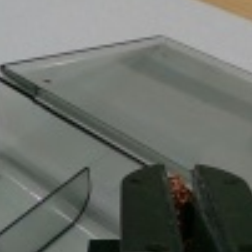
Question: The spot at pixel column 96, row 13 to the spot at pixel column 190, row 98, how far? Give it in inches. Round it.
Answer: 4 inches

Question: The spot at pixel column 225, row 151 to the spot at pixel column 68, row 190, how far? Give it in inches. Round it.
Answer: 3 inches

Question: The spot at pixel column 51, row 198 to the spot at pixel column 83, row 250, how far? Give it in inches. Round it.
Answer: 1 inch

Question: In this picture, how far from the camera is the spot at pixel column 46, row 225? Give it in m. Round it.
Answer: 0.21 metres

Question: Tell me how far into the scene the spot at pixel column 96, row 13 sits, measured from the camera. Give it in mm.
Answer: 357 millimetres

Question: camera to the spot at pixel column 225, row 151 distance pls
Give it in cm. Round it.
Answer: 25 centimetres

